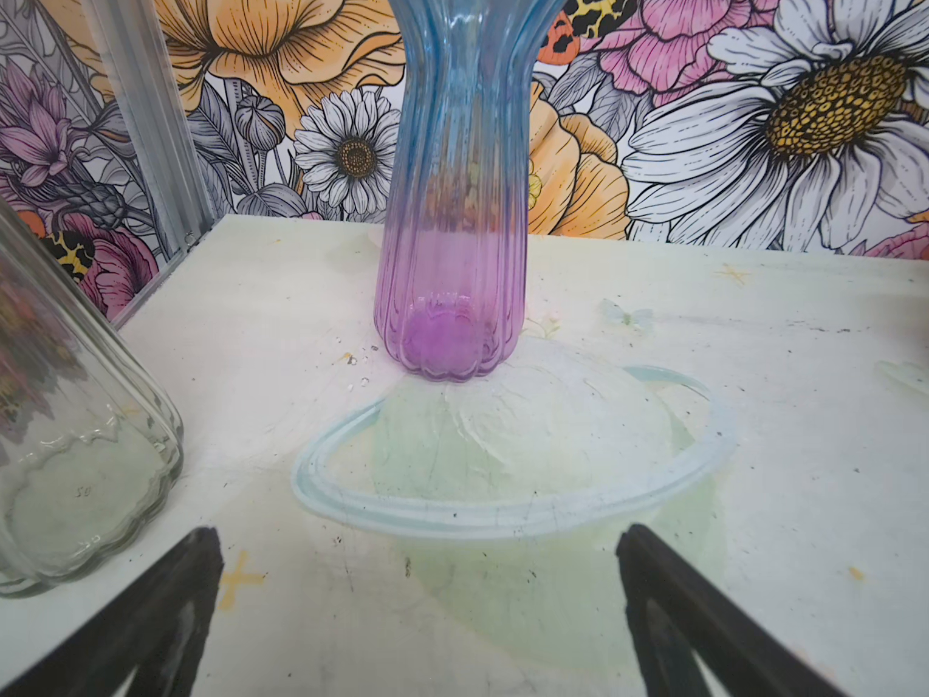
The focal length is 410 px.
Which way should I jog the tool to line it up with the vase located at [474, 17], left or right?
Horizontally, the vase located at [474, 17] is offset from the gripper to the right.
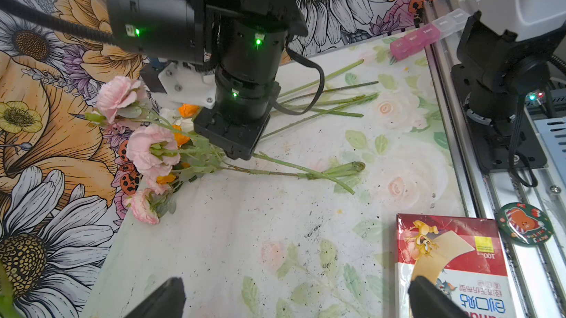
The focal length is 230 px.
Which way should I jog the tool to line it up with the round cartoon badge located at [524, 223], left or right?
Horizontally, the round cartoon badge located at [524, 223] is offset from the gripper to the right.
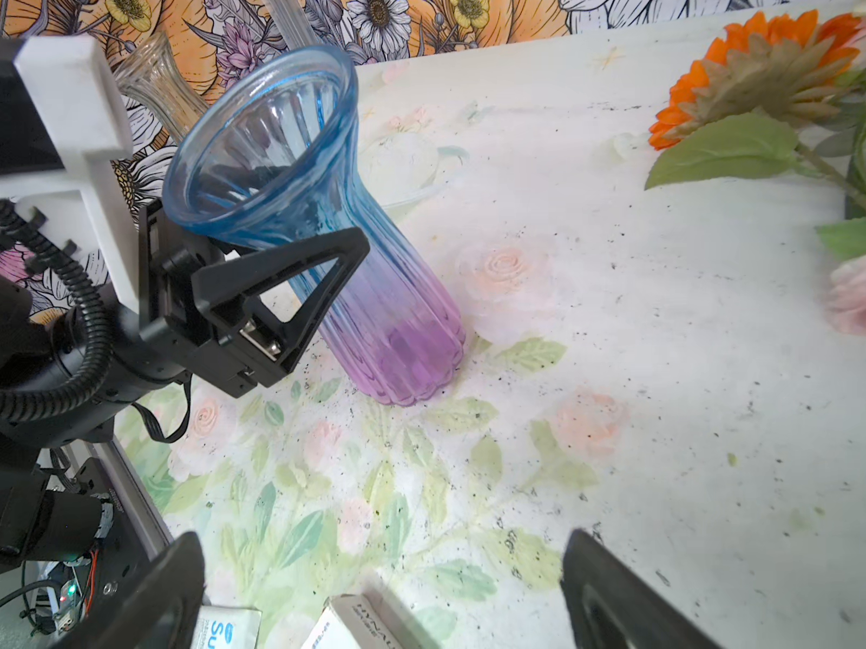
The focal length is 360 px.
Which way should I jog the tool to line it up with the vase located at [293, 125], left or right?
Horizontally, the vase located at [293, 125] is offset from the gripper to the left.
